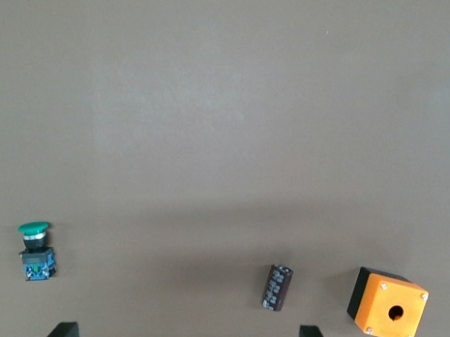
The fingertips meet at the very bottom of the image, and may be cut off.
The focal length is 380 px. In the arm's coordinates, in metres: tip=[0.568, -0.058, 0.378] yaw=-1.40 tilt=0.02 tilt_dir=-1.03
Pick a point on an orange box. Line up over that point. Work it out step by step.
Orange box: at (387, 303)
Spot straight below the gripper: (201, 211)
Error right in the image ≈ 0.249 m
Error up in the image ≈ -0.123 m
Image right, in the arm's axes = (cos(yaw), sin(yaw)) = (cos(-1.40), sin(-1.40)) = (0.170, -0.985)
Image up, in the arm's axes = (-sin(yaw), cos(yaw)) = (0.985, 0.170)
Move = error right * image right + error up * image up = 0.249 * (0.170, -0.985) + (-0.123) * (0.985, 0.170) = (-0.079, -0.266) m
Goal = tip + move = (0.568, -0.058) + (-0.079, -0.266) = (0.489, -0.324) m
Distance to move = sqrt((-0.079)^2 + (-0.266)^2) = 0.277 m
Lined up before moving (within 0.02 m)? 0.277 >= 0.02, so no
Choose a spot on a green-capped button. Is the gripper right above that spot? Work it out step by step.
Green-capped button: at (35, 228)
Spot straight below the gripper: (201, 211)
Error right in the image ≈ -0.228 m
Error up in the image ≈ -0.014 m
Image right, in the arm's axes = (cos(yaw), sin(yaw)) = (cos(-1.40), sin(-1.40)) = (0.170, -0.985)
Image up, in the arm's axes = (-sin(yaw), cos(yaw)) = (0.985, 0.170)
Move = error right * image right + error up * image up = -0.228 * (0.170, -0.985) + (-0.014) * (0.985, 0.170) = (-0.053, 0.222) m
Goal = tip + move = (0.568, -0.058) + (-0.053, 0.222) = (0.515, 0.164) m
Distance to move = sqrt((-0.053)^2 + 0.222^2) = 0.228 m
Lined up (within 0.02 m)? 0.228 >= 0.02, so no
